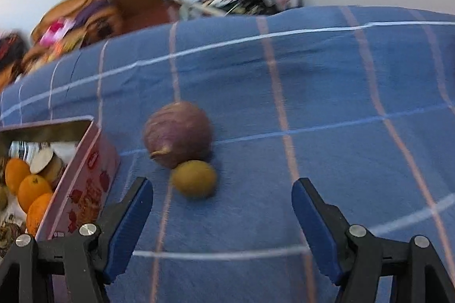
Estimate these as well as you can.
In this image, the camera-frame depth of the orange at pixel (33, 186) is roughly 14.9 cm.
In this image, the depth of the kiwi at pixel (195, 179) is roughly 14.9 cm.
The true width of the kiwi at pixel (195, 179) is 3.1 cm.
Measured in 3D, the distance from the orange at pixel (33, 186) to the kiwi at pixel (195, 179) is 14.0 cm.
